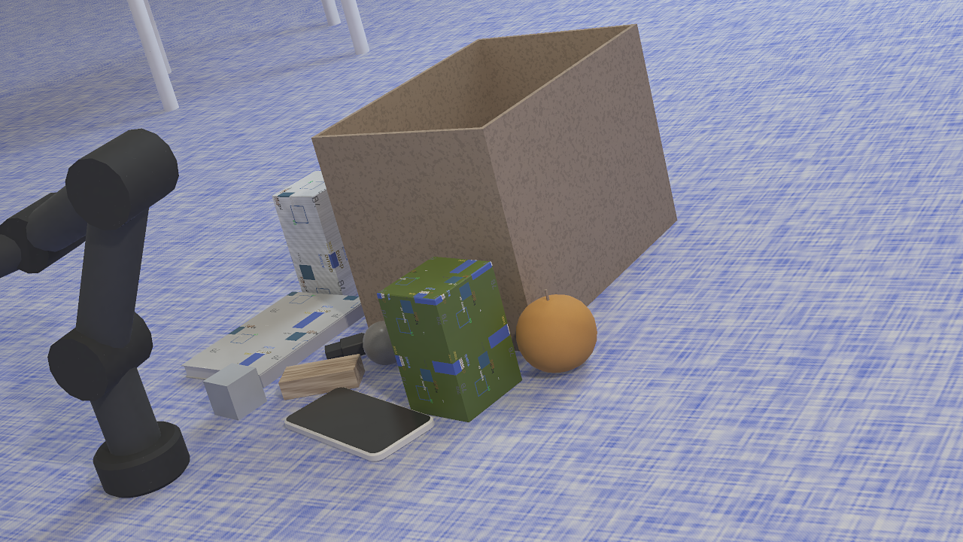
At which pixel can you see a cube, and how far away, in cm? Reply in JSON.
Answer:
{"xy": [235, 391], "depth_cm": 132.0}

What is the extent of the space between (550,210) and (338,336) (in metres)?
0.282

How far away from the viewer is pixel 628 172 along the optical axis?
1434 mm

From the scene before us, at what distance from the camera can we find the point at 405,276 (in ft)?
4.037

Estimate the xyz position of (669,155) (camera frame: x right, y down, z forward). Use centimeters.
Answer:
(23.1, -14.1, 172.6)

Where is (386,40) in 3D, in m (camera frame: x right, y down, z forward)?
(-0.188, -0.455, 2.783)

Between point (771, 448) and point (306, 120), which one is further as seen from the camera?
point (306, 120)

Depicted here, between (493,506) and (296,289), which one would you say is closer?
(493,506)

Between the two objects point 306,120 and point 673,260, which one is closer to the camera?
point 673,260

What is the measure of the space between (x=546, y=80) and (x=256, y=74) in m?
1.363

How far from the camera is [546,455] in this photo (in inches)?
44.33

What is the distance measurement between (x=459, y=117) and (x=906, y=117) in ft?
1.751

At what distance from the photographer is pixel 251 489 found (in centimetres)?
119.3

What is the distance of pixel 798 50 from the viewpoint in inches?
79.12

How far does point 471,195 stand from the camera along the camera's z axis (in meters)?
1.264

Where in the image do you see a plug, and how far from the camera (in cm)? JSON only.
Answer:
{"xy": [345, 347], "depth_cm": 138.9}

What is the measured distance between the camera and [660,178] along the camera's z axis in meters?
1.491

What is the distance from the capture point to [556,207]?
1.323 metres

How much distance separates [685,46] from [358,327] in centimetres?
93.9
